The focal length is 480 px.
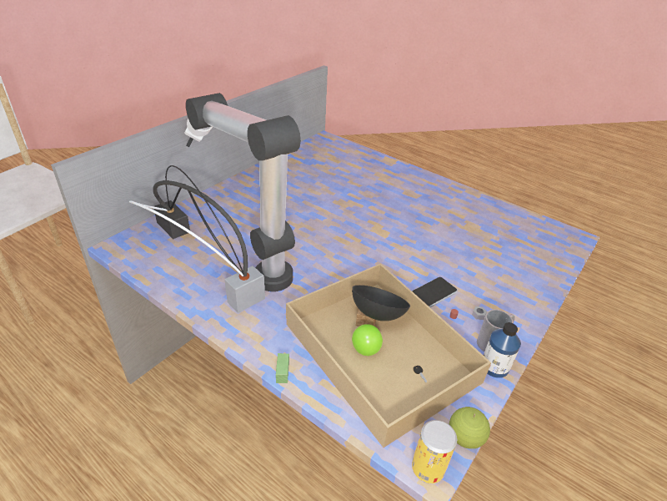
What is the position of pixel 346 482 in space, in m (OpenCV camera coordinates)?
(0.042, 0.760, 1.588)

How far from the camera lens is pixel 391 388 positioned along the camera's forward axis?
43.39 inches

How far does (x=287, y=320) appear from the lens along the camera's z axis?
1.228m

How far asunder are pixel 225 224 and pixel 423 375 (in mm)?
804

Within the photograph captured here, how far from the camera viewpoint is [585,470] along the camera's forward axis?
1.661m

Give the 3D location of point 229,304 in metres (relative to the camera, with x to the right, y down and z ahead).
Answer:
(-0.276, 0.143, 1.283)

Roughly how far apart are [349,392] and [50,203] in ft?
5.109

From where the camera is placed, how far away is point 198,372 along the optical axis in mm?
1893

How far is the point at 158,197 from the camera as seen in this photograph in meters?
1.428

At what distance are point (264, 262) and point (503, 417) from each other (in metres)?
1.129

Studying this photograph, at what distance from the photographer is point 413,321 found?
1270 millimetres

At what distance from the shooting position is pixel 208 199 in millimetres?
1195

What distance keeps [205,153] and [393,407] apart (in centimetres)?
106.1

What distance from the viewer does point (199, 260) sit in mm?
1419

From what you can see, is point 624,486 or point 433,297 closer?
point 433,297

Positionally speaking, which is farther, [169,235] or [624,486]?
[624,486]

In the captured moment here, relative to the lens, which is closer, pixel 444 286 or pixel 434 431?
pixel 434 431
